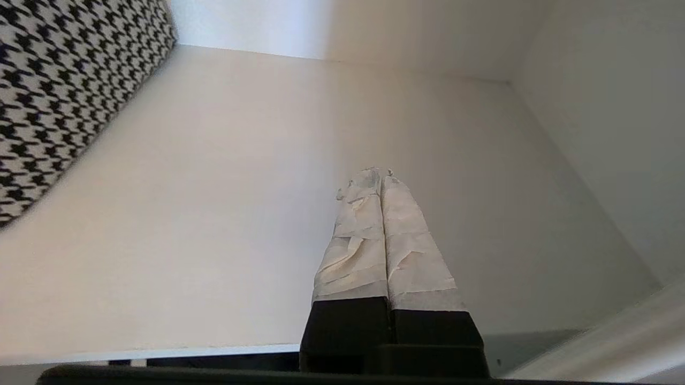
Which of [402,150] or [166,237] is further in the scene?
[402,150]

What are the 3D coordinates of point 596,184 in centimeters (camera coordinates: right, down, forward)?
(38.3, -1.9, 52.0)

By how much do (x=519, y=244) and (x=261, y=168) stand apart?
33.1cm

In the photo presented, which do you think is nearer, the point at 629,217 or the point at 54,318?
the point at 54,318

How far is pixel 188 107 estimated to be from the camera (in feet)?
1.62

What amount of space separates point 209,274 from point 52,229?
15.7cm

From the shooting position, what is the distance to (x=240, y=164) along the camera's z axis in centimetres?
43.4

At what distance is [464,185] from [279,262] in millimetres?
279

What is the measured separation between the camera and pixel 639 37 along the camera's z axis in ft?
1.54

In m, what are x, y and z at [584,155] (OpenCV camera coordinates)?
(0.383, -0.066, 0.548)

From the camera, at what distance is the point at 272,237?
1.205ft

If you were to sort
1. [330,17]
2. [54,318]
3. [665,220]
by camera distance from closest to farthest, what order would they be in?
1. [54,318]
2. [665,220]
3. [330,17]

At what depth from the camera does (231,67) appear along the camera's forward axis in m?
0.59

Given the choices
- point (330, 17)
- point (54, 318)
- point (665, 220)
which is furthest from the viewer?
point (330, 17)

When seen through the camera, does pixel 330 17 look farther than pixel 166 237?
Yes

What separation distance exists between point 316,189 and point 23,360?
294 millimetres

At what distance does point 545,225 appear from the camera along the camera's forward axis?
1.488 ft

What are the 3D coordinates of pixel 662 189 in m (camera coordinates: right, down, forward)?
(0.395, -0.010, 0.426)

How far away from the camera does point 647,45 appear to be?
0.46 meters

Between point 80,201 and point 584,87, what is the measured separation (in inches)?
28.01

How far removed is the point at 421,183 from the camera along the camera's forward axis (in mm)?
470

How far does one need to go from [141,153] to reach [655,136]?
642 millimetres

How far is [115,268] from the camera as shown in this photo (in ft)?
1.03
